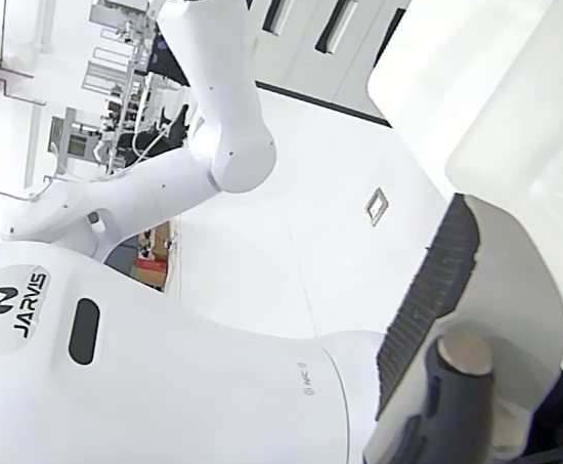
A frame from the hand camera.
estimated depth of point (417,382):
3 inches
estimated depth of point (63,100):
217 inches
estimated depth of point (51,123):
216 inches
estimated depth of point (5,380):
14 inches
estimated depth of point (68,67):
209 inches
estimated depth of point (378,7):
41 inches
